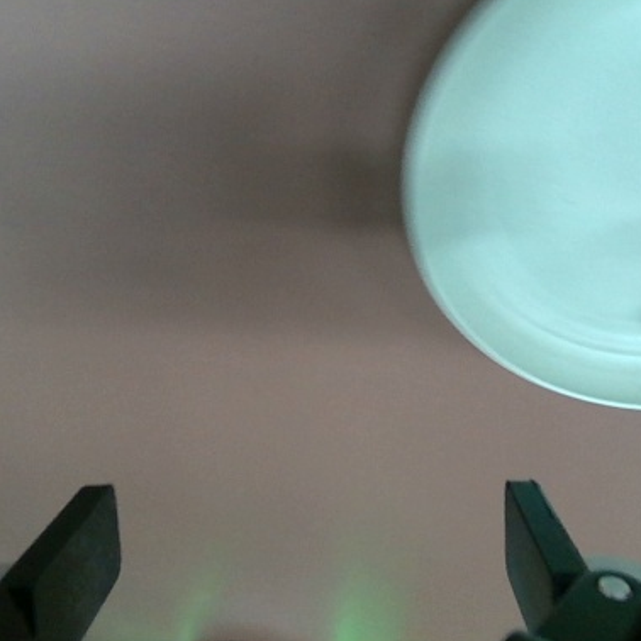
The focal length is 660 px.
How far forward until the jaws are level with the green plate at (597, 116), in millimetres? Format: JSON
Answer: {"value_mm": 119}
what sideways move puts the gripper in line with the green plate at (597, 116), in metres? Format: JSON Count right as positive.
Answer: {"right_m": 0.112}
